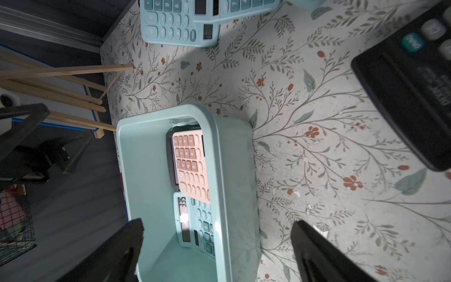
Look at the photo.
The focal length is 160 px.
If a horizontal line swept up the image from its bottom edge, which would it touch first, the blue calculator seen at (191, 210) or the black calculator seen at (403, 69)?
The blue calculator.

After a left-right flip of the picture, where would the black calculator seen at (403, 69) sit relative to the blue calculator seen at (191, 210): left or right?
Left.

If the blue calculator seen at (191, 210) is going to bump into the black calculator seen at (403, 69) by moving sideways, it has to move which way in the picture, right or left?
Right.

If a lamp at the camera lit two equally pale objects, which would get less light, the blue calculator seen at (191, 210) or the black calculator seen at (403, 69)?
The blue calculator.

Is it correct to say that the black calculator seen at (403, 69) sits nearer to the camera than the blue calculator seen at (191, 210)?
Yes.

